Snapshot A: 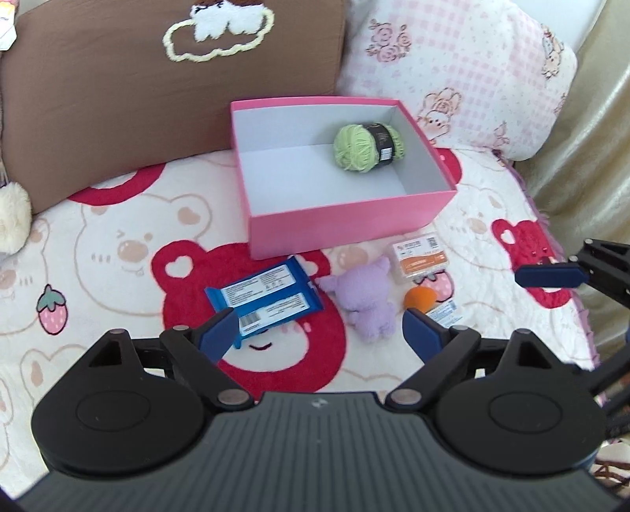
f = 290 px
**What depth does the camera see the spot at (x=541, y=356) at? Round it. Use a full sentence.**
Seen from the camera, the spot at (x=541, y=356) lies at a depth of 0.06 metres.

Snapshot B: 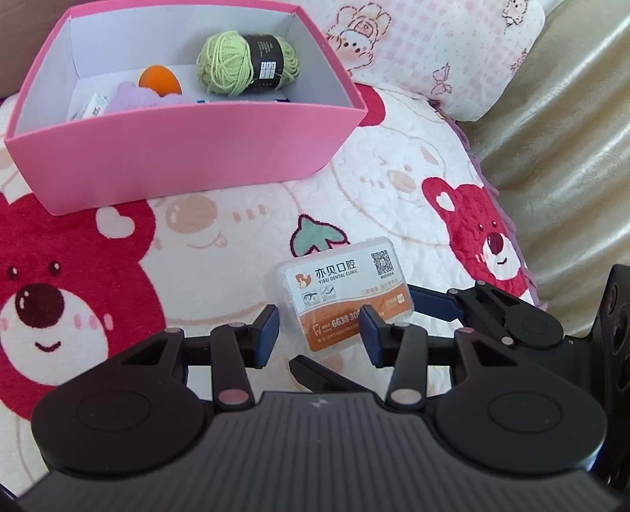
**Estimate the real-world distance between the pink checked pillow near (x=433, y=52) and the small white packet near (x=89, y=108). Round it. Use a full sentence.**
The Euclidean distance from the pink checked pillow near (x=433, y=52) to the small white packet near (x=89, y=108) measures 0.51 metres.

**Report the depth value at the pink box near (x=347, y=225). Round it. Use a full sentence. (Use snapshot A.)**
The pink box near (x=347, y=225) lies at roughly 0.36 metres from the camera.

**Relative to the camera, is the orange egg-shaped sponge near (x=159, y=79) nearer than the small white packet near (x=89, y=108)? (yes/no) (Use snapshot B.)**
no

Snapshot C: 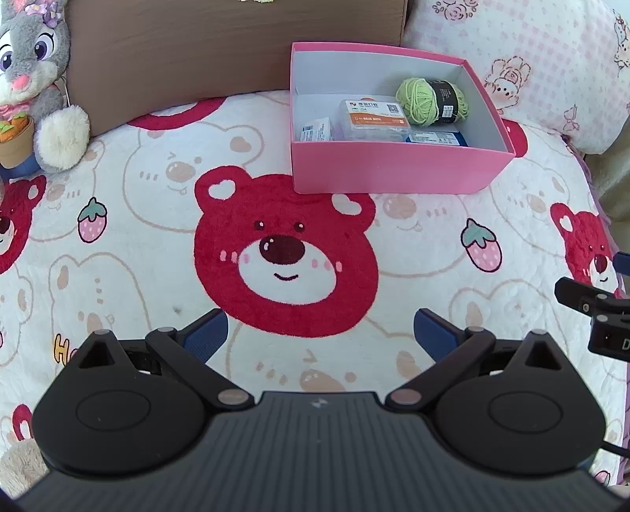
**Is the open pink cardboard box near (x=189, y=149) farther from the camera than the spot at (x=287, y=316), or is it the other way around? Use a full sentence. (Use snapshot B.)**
Comparing the spot at (x=287, y=316) and the open pink cardboard box near (x=189, y=149), the more distant object is the open pink cardboard box near (x=189, y=149).

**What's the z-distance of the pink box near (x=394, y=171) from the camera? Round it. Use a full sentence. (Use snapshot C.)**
The z-distance from the camera to the pink box near (x=394, y=171) is 0.34 metres.

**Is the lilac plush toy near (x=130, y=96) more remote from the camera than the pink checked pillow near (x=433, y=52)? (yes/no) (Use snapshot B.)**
no

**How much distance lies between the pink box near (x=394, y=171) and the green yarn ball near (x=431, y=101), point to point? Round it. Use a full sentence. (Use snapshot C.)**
The actual distance between the pink box near (x=394, y=171) and the green yarn ball near (x=431, y=101) is close to 0.15 metres.

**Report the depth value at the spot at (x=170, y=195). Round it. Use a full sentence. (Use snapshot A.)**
The spot at (x=170, y=195) has a depth from the camera of 0.40 metres.

